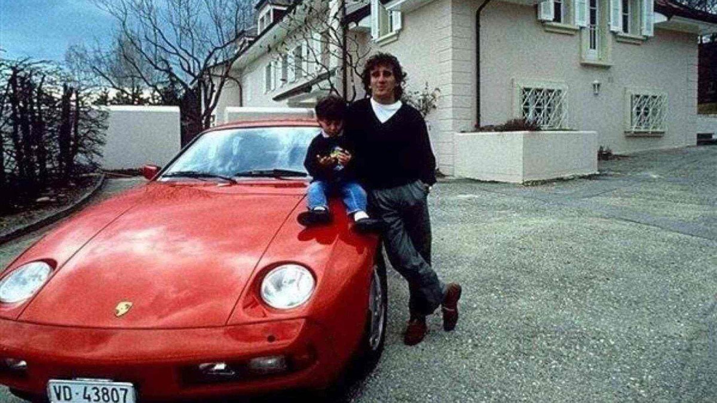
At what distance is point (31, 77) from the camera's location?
8.89 metres

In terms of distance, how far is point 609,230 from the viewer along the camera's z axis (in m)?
6.32

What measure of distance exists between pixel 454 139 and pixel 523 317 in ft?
31.0

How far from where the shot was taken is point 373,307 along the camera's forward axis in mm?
2988

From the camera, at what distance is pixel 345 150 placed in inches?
125

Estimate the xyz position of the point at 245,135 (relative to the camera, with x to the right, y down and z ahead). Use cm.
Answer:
(-76, -44, 394)

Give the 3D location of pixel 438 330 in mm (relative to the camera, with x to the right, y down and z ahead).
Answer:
(486, 786, 3557)

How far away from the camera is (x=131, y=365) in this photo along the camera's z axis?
1999 millimetres

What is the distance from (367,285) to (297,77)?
2029 centimetres

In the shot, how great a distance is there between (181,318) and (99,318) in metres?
0.31

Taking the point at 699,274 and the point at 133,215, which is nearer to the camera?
the point at 133,215

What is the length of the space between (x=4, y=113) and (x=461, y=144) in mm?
8452

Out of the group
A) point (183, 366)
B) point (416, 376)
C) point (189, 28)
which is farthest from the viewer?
point (189, 28)

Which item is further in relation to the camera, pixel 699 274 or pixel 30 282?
pixel 699 274

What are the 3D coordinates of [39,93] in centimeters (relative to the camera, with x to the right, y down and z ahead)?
(-496, -168, 909)

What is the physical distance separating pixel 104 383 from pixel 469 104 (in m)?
12.0

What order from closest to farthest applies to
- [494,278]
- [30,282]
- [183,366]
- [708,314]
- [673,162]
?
1. [183,366]
2. [30,282]
3. [708,314]
4. [494,278]
5. [673,162]

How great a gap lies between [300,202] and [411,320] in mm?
982

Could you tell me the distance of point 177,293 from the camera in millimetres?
2277

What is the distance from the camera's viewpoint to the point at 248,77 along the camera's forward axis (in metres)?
31.3

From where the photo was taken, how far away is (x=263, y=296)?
2273 mm

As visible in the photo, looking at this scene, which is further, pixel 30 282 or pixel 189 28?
pixel 189 28

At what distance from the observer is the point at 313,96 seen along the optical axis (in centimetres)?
1952
